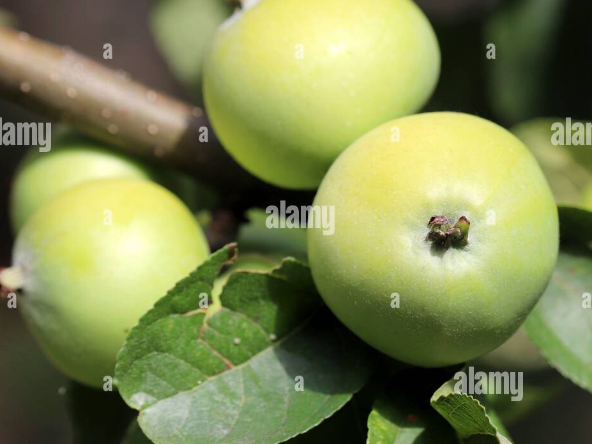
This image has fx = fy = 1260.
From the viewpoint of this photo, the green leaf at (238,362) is 0.25 m away.
